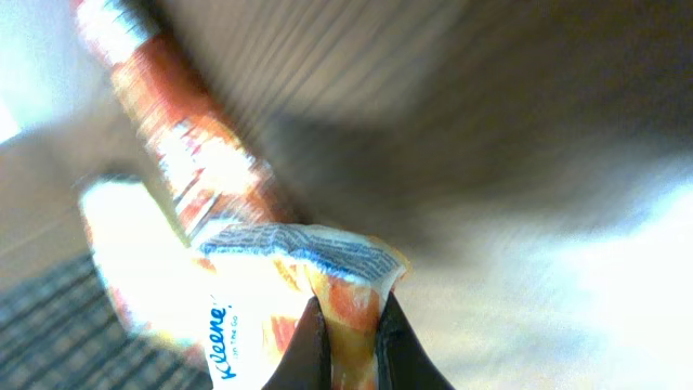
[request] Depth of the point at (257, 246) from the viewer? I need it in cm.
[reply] 10.0 centimetres
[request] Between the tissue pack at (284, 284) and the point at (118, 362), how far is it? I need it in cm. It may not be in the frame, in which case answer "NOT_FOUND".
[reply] 49.3 centimetres
